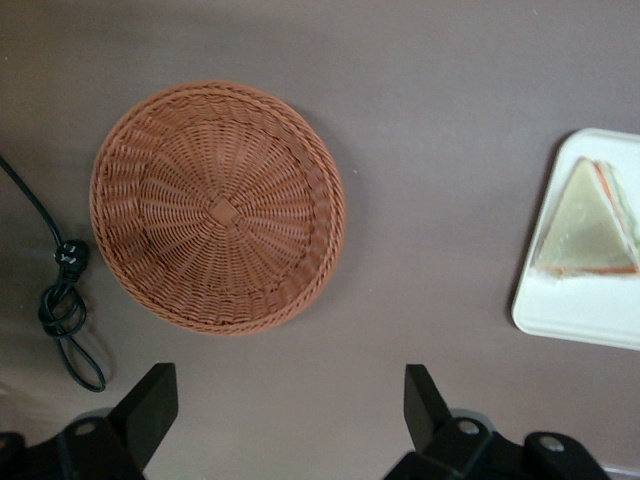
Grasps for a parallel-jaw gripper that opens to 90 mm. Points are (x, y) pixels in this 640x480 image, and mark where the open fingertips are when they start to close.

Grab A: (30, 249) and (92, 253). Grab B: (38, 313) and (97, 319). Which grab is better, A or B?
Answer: B

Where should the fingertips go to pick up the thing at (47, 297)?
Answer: [[36, 286], [92, 291]]

